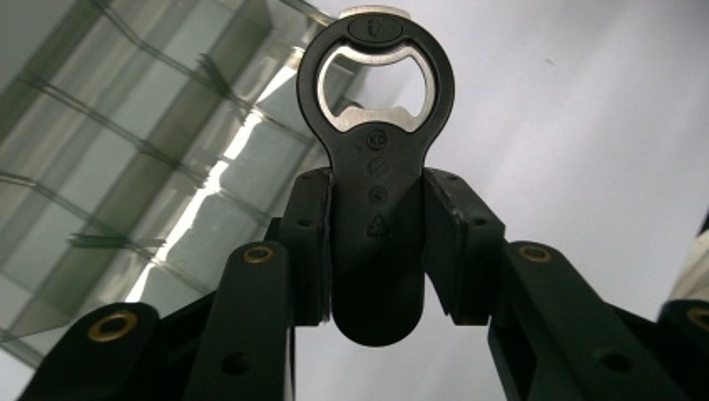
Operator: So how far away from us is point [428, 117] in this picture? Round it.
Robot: Somewhere near 9 cm.
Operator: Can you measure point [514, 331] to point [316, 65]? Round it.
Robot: Close to 8 cm.
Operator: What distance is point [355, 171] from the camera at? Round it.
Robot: It's 9 cm away.
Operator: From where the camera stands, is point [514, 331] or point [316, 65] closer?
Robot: I'd say point [514, 331].
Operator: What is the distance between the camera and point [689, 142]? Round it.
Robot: It's about 21 cm away.
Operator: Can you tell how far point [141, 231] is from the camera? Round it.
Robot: Point [141, 231] sits about 19 cm away.
